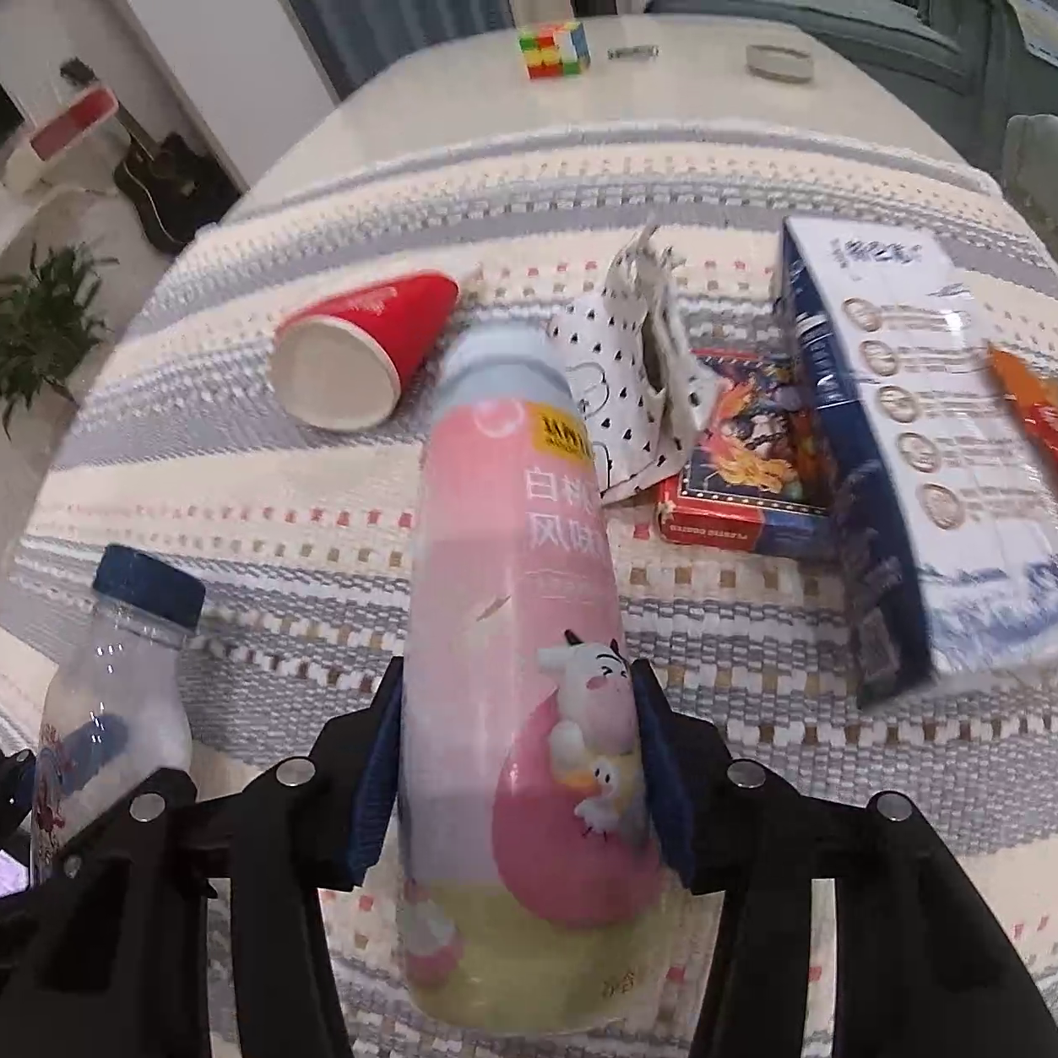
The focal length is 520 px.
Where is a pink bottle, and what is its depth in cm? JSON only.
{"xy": [532, 866], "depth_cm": 7.2}
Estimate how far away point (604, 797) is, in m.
0.08
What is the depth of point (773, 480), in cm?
12.3
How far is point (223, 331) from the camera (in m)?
0.26
